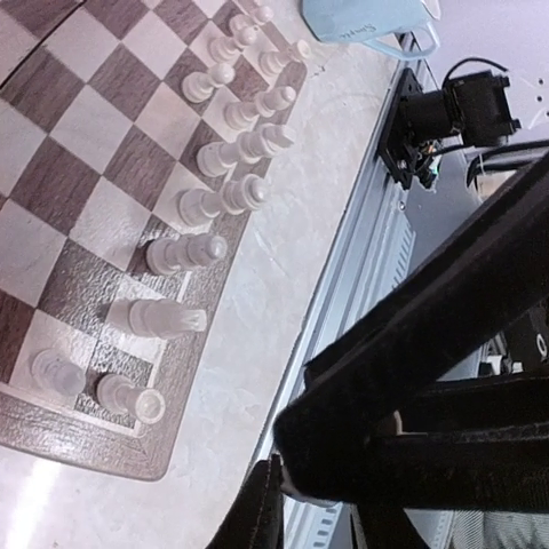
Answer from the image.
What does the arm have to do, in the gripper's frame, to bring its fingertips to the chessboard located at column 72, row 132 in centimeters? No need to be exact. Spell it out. left ten centimetres; up eight centimetres; forward nine centimetres
